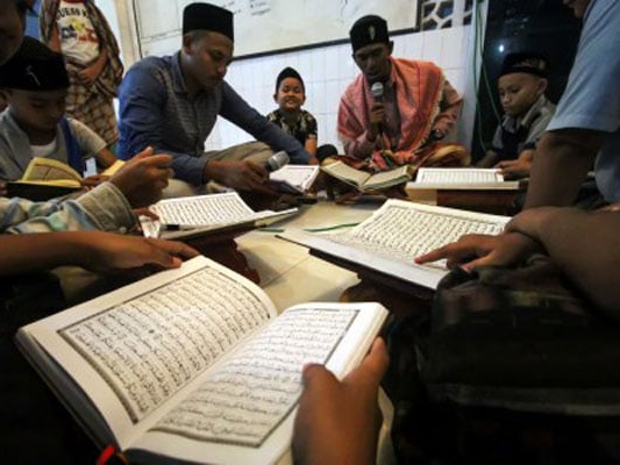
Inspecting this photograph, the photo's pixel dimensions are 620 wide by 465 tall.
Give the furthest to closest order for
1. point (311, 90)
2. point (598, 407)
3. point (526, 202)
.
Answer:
point (311, 90) > point (526, 202) > point (598, 407)

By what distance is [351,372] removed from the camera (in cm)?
30

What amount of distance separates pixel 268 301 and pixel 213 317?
81 mm

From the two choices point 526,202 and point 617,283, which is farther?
point 526,202

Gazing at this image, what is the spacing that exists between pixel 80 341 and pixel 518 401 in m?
0.36

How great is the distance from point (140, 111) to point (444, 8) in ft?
5.17

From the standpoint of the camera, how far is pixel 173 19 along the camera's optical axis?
2.58 meters

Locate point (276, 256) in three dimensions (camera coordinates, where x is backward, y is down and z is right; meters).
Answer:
(-0.86, 0.06, -0.08)

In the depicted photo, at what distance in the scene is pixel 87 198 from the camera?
56cm

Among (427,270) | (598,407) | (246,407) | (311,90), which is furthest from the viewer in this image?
(311,90)

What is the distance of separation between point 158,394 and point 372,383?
18cm

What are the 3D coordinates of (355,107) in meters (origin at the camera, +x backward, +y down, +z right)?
(-1.92, -0.67, 0.24)

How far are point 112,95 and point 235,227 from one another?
172 cm

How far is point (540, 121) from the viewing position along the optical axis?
4.97 feet

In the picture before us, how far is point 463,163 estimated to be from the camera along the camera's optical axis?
4.70 ft

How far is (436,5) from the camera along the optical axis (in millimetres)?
1827

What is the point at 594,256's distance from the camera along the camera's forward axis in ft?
0.97

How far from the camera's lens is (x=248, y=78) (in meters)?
2.53

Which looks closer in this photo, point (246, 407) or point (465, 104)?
point (246, 407)

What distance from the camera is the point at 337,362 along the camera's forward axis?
31 cm

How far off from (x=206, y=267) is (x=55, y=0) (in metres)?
1.87

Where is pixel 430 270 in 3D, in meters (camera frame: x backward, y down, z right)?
(-0.46, 0.05, 0.15)
